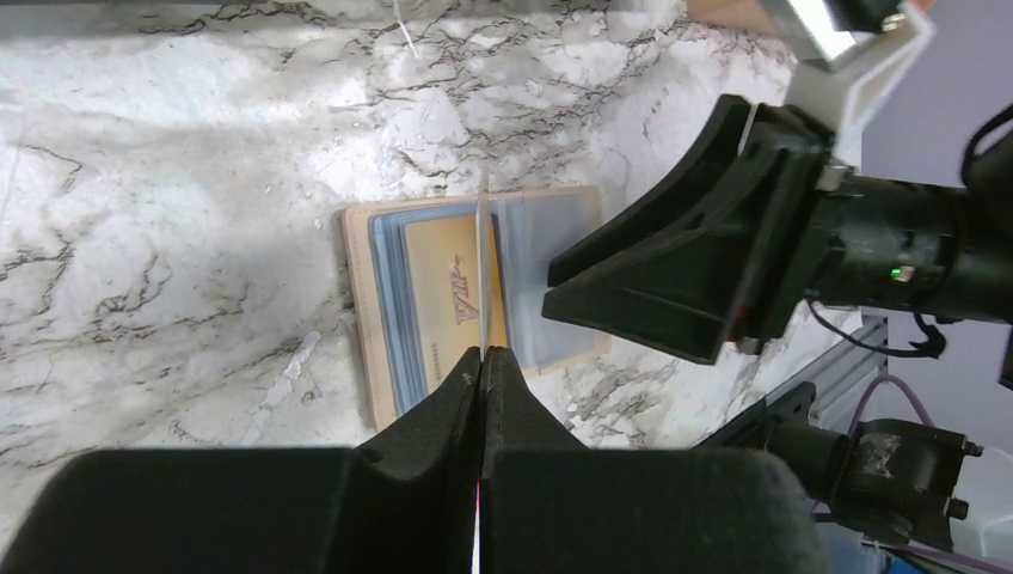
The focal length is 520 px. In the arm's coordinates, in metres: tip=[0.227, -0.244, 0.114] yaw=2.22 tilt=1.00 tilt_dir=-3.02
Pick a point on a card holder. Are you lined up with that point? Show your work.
Card holder: at (542, 220)
Spot straight below the gripper: (347, 322)
Gap right in the picture ≈ 0.109 m
Gap up in the picture ≈ 0.049 m
Picture right, in the arm's axes = (cos(yaw), sin(yaw)) = (cos(2.22), sin(2.22)) = (-0.605, 0.797)
Picture up, in the arm's axes = (-sin(yaw), cos(yaw)) = (-0.797, -0.605)
Move = gap right * picture right + gap up * picture up = 0.109 * (-0.605, 0.797) + 0.049 * (-0.797, -0.605) = (-0.105, 0.057) m
Goal = tip + move = (0.227, -0.244) + (-0.105, 0.057) = (0.122, -0.187) m
Length of the move = sqrt((-0.105)^2 + 0.057^2) = 0.119 m
Lined up (within 0.02 m)? 0.119 >= 0.02, so no
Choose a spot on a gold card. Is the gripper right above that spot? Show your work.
Gold card: at (444, 262)
Spot straight below the gripper: (347, 322)
Gap right in the picture ≈ 0.041 m
Gap up in the picture ≈ 0.026 m
Picture right, in the arm's axes = (cos(yaw), sin(yaw)) = (cos(2.22), sin(2.22)) = (-0.605, 0.797)
Picture up, in the arm's axes = (-sin(yaw), cos(yaw)) = (-0.797, -0.605)
Move = gap right * picture right + gap up * picture up = 0.041 * (-0.605, 0.797) + 0.026 * (-0.797, -0.605) = (-0.046, 0.017) m
Goal = tip + move = (0.227, -0.244) + (-0.046, 0.017) = (0.181, -0.227) m
Length of the move = sqrt((-0.046)^2 + 0.017^2) = 0.049 m
Lined up (within 0.02 m)? 0.049 >= 0.02, so no
